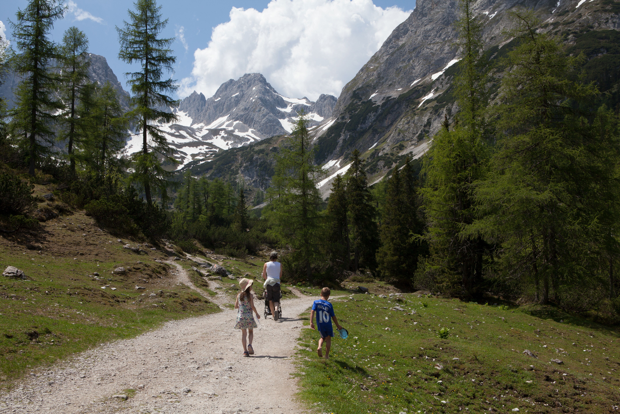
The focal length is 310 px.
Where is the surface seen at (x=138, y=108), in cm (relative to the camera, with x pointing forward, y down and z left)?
(2338, -749, 1306)

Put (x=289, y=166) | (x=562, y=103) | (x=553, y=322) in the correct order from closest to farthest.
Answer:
1. (x=553, y=322)
2. (x=562, y=103)
3. (x=289, y=166)

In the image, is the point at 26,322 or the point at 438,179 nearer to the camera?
the point at 26,322

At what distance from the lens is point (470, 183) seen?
19.7 metres

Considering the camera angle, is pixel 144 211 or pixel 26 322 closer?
pixel 26 322

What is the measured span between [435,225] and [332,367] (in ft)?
56.8

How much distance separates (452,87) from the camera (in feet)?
85.0

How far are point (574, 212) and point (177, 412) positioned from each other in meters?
19.6

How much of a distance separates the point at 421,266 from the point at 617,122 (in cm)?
3160

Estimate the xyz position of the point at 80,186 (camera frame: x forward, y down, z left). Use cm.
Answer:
(2188, -144, 1630)

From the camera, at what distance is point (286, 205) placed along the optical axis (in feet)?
85.5

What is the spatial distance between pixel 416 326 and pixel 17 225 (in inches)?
745

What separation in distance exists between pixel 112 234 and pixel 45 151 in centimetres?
1027

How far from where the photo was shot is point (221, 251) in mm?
36562

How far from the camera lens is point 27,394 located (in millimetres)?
4879

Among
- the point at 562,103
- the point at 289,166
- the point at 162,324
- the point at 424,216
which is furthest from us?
the point at 424,216

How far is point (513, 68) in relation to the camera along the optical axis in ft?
64.0

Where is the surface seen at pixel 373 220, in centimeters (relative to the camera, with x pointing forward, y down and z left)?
(3994, 179, -820)

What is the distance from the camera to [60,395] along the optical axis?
16.5ft

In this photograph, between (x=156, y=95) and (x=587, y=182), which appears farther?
(x=156, y=95)

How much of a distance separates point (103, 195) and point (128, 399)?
2052 cm

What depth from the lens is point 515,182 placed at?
17.1 meters

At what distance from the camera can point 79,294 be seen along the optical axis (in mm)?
10695
